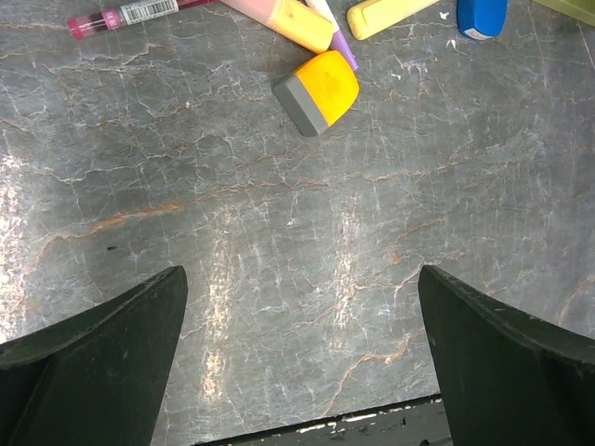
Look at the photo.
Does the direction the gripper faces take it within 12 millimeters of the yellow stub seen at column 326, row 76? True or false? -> false
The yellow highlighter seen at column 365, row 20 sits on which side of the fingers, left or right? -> right
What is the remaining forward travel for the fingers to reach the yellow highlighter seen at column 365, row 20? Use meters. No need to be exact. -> 0.22 meters
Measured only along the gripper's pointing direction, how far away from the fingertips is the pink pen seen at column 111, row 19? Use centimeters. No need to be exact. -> 14 centimeters
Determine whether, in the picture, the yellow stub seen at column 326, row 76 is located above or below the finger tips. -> above
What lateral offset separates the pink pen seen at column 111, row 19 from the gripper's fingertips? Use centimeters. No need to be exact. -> 10 centimeters to the left
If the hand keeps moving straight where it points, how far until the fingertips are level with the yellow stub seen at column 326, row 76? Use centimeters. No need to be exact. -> 17 centimeters
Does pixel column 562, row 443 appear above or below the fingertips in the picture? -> below
